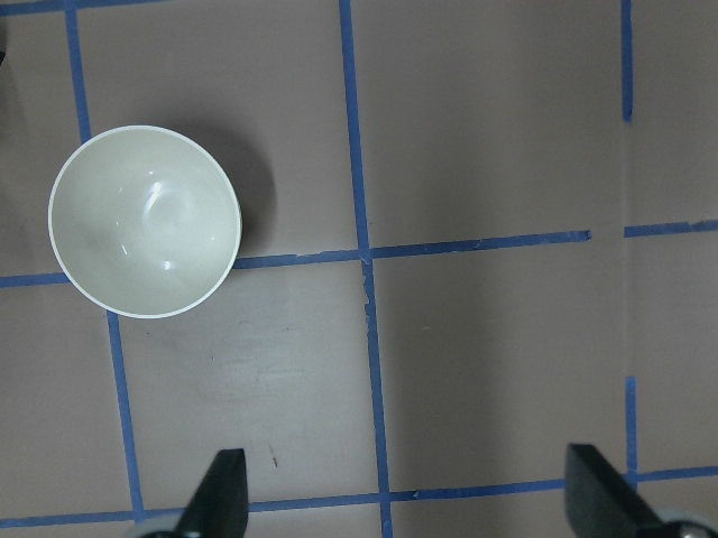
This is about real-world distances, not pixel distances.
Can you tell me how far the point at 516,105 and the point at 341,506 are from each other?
0.412 metres

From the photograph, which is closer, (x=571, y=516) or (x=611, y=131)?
(x=571, y=516)

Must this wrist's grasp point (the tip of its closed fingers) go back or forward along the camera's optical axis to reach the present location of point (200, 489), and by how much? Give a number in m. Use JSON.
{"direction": "back", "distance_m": 0.037}

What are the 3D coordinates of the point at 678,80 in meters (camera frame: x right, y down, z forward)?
(0.280, -0.169, 0.459)

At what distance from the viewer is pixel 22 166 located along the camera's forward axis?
0.475 meters

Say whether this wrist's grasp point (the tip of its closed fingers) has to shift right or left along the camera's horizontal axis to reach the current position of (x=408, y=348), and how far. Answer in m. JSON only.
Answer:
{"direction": "right", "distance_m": 0.032}

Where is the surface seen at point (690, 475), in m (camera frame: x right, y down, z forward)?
(0.320, 0.200, 0.505)

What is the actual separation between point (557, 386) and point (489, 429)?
76 mm

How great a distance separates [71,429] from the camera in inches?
19.76

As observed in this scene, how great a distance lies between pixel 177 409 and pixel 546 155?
0.418m

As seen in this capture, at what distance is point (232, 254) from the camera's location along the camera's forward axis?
414 mm

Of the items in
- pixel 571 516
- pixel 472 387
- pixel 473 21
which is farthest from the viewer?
pixel 472 387

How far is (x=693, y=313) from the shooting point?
19.04 inches

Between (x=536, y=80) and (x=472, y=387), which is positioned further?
(x=472, y=387)

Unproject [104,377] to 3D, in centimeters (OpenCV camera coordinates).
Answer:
(-24.5, 10.1, 49.6)

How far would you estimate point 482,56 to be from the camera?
45.8cm

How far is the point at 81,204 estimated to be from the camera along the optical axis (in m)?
0.434

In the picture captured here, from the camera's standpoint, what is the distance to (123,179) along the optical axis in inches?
17.85

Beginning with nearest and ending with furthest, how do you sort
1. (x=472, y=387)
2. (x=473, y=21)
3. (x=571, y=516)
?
(x=571, y=516)
(x=473, y=21)
(x=472, y=387)

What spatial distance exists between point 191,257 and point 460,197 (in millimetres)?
252

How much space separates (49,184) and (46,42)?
0.410ft

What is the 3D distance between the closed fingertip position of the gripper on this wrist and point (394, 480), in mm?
377

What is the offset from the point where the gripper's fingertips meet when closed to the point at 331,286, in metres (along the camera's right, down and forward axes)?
(-0.041, -0.043, 0.324)

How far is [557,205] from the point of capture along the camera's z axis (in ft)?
1.551

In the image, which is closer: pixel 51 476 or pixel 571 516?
pixel 571 516

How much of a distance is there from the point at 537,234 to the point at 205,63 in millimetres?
336

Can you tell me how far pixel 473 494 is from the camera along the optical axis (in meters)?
0.508
